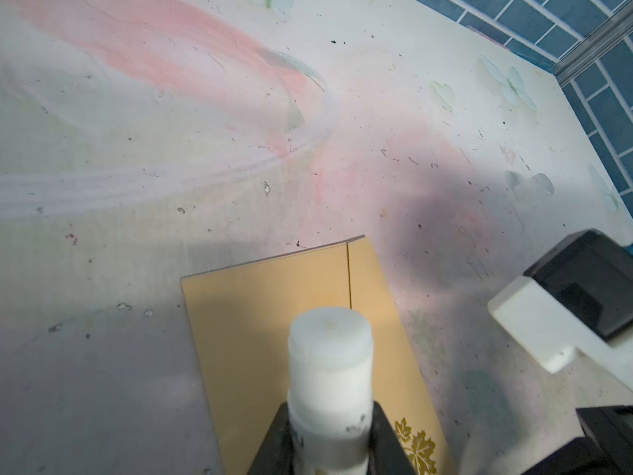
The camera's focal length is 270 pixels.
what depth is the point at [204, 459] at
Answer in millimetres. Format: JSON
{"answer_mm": 100}
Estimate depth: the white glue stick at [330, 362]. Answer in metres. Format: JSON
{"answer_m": 0.061}
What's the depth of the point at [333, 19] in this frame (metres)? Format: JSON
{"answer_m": 0.267}
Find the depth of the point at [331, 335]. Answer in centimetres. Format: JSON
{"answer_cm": 6.5}
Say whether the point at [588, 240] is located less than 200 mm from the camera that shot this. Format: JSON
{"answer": true}
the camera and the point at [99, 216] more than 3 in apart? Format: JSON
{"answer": true}
